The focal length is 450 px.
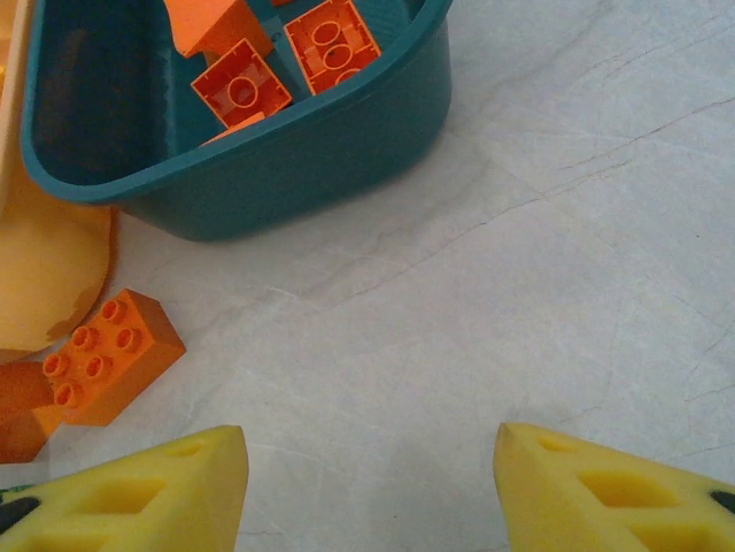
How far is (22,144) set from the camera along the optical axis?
6.31 inches

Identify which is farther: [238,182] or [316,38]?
[316,38]

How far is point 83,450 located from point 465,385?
16.2 centimetres

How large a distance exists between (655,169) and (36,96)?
0.23 meters

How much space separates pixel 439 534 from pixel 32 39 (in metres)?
0.24

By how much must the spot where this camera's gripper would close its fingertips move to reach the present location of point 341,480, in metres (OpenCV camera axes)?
(-0.008, 0.033, 0.059)

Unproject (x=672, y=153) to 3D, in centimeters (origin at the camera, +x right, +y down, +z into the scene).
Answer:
(10.6, -4.2, 15.3)

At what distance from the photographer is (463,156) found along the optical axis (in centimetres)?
17.8

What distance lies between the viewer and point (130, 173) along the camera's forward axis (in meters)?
0.20

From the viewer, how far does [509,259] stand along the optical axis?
6.24 inches

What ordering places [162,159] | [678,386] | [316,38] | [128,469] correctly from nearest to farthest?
1. [128,469]
2. [678,386]
3. [316,38]
4. [162,159]

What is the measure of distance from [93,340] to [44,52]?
0.12m

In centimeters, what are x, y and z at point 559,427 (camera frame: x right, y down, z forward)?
(6.0, 4.5, 13.6)

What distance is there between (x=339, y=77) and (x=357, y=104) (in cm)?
5.8

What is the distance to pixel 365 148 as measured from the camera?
0.511 ft

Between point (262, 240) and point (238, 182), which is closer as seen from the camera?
point (238, 182)

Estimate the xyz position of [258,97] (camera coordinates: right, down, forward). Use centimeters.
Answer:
(-4.6, -8.1, 20.2)

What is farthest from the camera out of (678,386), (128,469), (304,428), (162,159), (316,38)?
(162,159)

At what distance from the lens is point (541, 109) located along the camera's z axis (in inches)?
6.86

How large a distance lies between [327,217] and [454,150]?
58 mm

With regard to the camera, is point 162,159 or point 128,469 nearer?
point 128,469

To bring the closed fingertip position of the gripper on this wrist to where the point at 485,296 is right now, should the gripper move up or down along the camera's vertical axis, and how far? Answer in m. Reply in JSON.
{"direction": "up", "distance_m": 0.029}

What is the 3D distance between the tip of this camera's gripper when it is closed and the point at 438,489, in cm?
6.2

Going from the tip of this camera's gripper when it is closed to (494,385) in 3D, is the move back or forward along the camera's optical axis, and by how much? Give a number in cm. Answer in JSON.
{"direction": "forward", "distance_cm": 5.3}

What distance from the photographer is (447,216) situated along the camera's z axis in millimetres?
172

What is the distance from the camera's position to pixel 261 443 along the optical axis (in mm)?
165

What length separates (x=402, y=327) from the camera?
0.534ft
